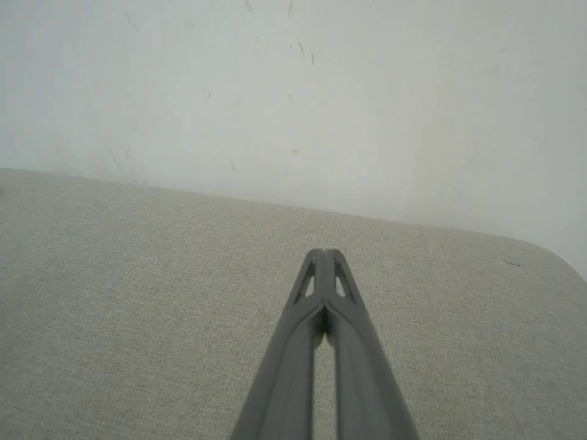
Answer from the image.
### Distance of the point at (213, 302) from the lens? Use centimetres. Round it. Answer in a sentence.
From the lens, the point at (213, 302) is about 29 centimetres away.

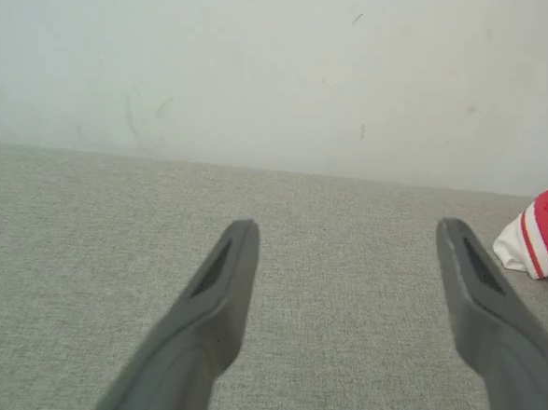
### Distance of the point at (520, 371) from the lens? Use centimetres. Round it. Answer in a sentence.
From the lens, the point at (520, 371) is about 6 centimetres away.

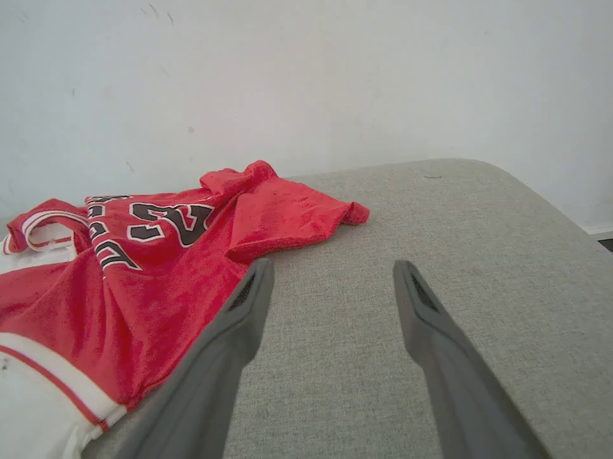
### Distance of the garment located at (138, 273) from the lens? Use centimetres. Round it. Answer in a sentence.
From the lens, the garment located at (138, 273) is about 23 centimetres away.

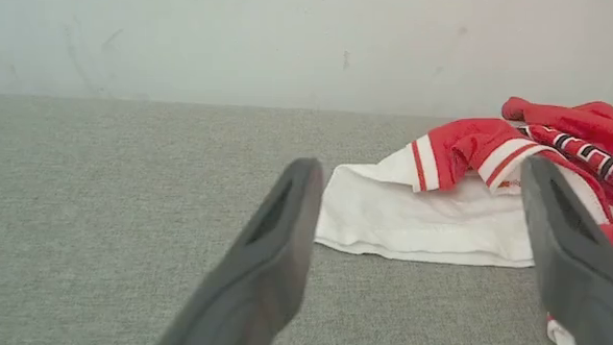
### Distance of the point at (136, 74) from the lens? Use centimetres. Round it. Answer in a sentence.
From the lens, the point at (136, 74) is about 57 centimetres away.

